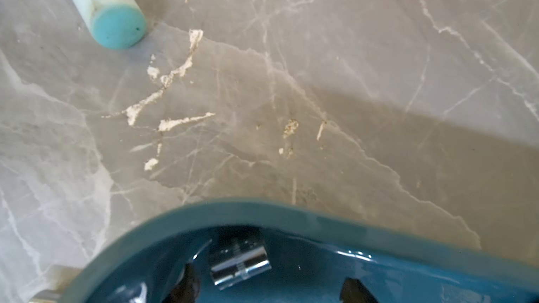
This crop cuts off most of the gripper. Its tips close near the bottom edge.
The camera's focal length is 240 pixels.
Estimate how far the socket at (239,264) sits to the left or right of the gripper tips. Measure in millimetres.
12 mm left
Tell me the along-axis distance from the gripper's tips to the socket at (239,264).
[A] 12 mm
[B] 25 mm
[A] 12 mm
